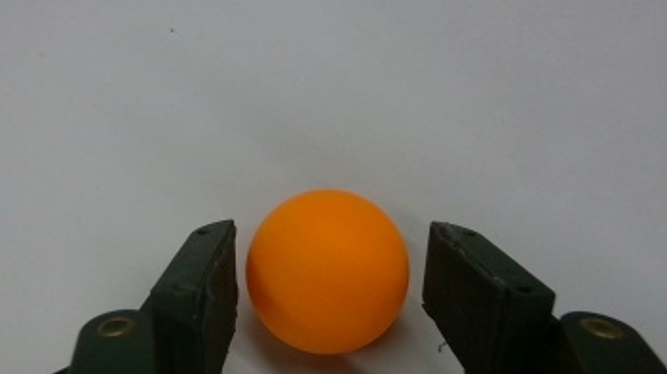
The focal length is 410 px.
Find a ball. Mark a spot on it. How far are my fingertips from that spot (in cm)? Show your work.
Where the fingertips would meet: pixel (328, 251), depth ~ 11.2 cm
Ball: pixel (327, 272), depth ~ 7.8 cm
Forward = object depth - fingertip depth = 7.8 - 11.2 = -3.4 cm
Right of the fingertips ~ -0.3 cm
Down from the fingertips ~ 0.2 cm
Straight-line distance = sqrt(forward**2 + right**2 + down**2) = sqrt((-3.4)**2 + (-0.3)**2 + 0.2**2) = 3.4 cm
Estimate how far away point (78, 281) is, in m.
0.117
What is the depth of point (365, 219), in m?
0.082
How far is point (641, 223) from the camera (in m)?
0.133
